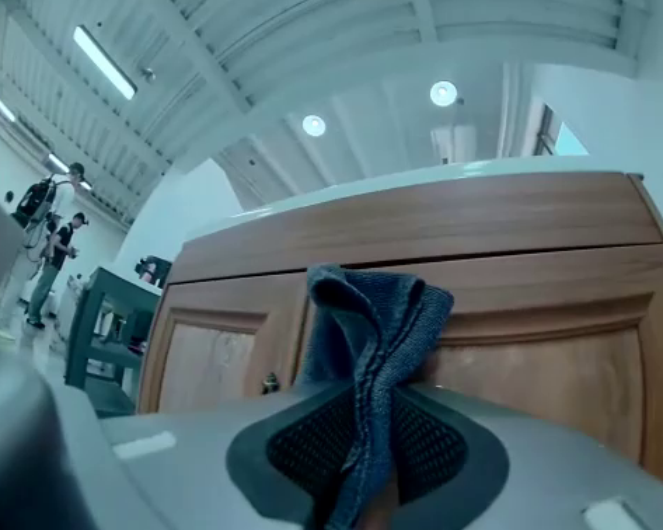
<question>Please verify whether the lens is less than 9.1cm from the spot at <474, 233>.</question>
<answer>no</answer>
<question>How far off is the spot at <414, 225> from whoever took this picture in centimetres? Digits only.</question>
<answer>14</answer>
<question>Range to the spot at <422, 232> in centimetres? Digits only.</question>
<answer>14</answer>
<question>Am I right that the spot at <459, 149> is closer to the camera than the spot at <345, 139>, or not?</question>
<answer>yes</answer>
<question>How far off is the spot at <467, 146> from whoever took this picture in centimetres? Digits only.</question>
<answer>409</answer>
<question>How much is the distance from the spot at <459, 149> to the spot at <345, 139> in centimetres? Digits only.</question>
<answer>294</answer>
